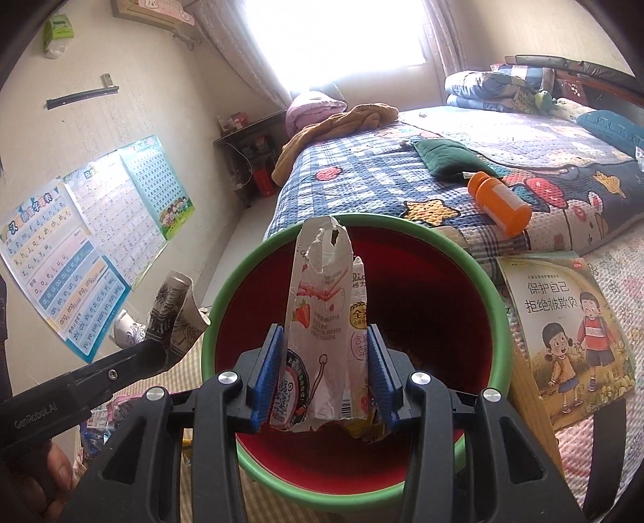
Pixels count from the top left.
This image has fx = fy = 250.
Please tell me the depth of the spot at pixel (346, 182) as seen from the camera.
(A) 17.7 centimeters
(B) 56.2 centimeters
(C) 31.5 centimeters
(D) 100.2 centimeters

(B)

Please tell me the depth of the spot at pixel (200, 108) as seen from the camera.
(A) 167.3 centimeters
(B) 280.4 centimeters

(A)

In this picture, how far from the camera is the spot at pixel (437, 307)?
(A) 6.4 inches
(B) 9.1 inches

(B)

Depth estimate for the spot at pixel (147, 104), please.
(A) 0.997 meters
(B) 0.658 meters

(A)

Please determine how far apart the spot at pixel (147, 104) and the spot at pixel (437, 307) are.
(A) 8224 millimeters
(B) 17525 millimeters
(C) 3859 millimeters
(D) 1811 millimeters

(D)

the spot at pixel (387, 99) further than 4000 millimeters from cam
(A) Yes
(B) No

(B)

